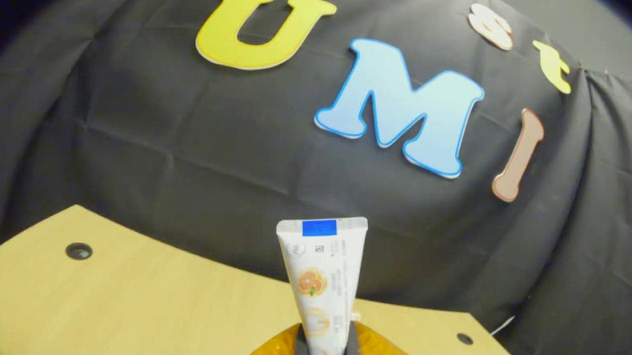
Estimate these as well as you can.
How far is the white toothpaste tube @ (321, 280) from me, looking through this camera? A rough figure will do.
9 cm.
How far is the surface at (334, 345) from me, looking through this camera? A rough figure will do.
9 cm.
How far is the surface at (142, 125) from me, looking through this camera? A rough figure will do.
58 cm.
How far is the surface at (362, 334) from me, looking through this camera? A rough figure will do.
11 cm.
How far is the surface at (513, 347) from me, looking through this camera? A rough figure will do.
55 cm.
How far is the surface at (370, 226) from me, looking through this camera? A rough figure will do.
65 cm.
